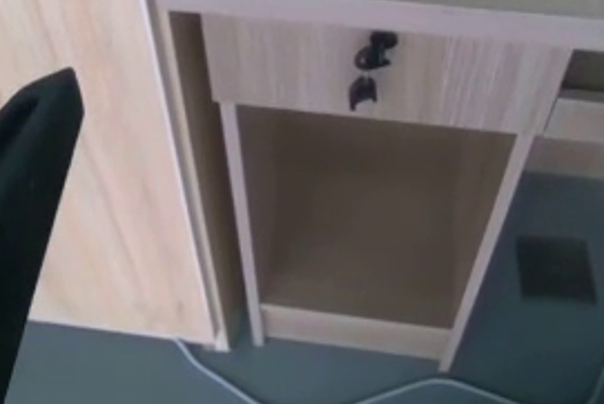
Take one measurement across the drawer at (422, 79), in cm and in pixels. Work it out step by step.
Actual size ≈ 25.6 cm
Edge pixels: (209, 60), (542, 90)
Size in the image = √((542 - 209)² + (90 - 60)²) = 334 px
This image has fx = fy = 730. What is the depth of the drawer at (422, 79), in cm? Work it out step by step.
Distance from the camera = focal length · actual size / size in the image = 730 · 25.6 / 334 = 56.0 cm
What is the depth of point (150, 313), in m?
0.884
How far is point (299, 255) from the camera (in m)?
0.950
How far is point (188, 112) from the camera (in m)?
0.626
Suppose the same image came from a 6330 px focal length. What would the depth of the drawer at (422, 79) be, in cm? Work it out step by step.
Distance from the camera = focal length · actual size / size in the image = 6330 · 25.6 / 334 = 485.2 cm
